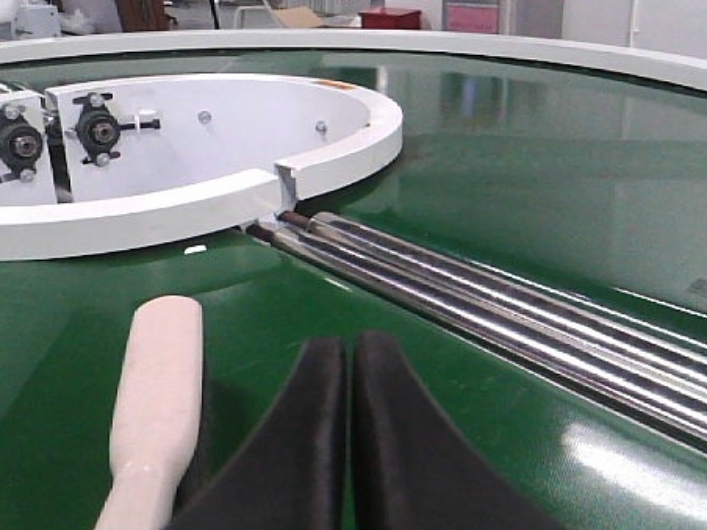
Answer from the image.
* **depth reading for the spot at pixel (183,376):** 14.2 inches
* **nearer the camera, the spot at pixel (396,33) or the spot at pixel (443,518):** The spot at pixel (443,518)
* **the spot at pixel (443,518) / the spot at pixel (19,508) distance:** 13.5 inches
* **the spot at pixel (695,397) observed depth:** 17.0 inches
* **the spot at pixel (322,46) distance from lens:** 62.9 inches
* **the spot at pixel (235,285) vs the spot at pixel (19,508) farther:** The spot at pixel (235,285)
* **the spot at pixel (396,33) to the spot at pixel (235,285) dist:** 43.2 inches
